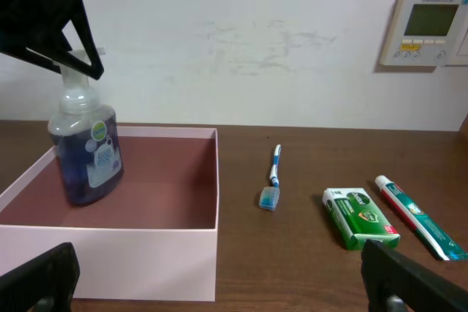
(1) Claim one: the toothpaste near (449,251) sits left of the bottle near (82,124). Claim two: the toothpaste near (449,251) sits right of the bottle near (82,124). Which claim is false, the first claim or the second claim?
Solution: The first claim.
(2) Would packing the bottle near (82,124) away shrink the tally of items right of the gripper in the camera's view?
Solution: No.
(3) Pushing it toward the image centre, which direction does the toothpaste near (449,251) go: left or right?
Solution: Left.
